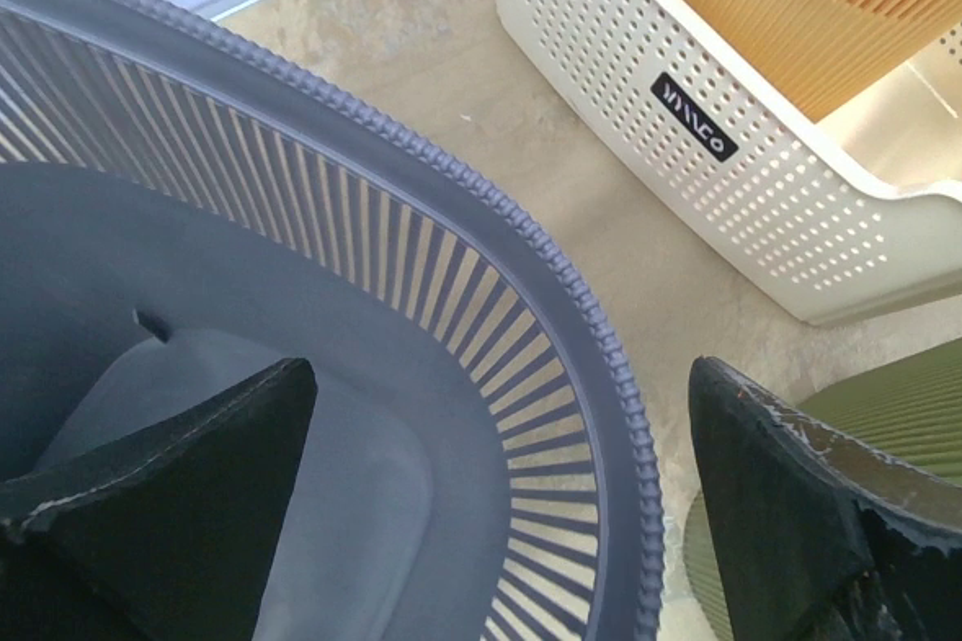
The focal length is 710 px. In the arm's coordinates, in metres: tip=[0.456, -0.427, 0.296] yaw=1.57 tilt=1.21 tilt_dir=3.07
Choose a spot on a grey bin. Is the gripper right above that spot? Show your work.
Grey bin: at (36, 318)
Spot straight below the gripper: (439, 464)
Error right in the picture ~ -0.175 m
Error up in the picture ~ 0.049 m
Picture right, in the arm's axes = (cos(yaw), sin(yaw)) = (cos(1.57), sin(1.57)) = (0.001, 1.000)
Picture up, in the arm's axes = (-sin(yaw), cos(yaw)) = (-1.000, 0.001)
Move = error right * picture right + error up * picture up = -0.175 * (0.001, 1.000) + 0.049 * (-1.000, 0.001) = (-0.049, -0.175) m
Goal = tip + move = (0.456, -0.427) + (-0.049, -0.175) = (0.407, -0.602) m
Length of the move = sqrt((-0.049)**2 + (-0.175)**2) = 0.182 m
Lined up (within 0.02 m)? 0.182 >= 0.02, so no
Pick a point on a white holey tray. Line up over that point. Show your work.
White holey tray: at (902, 203)
Spot straight below the gripper: (439, 464)
Error right in the picture ~ 0.191 m
Error up in the picture ~ 0.101 m
Picture right, in the arm's axes = (cos(yaw), sin(yaw)) = (cos(1.57), sin(1.57)) = (0.001, 1.000)
Picture up, in the arm's axes = (-sin(yaw), cos(yaw)) = (-1.000, 0.001)
Move = error right * picture right + error up * picture up = 0.191 * (0.001, 1.000) + 0.101 * (-1.000, 0.001) = (-0.101, 0.191) m
Goal = tip + move = (0.456, -0.427) + (-0.101, 0.191) = (0.355, -0.236) m
Length of the move = sqrt((-0.101)**2 + 0.191**2) = 0.216 m
Lined up to begin with (within 0.02 m)? 0.216 >= 0.02, so no
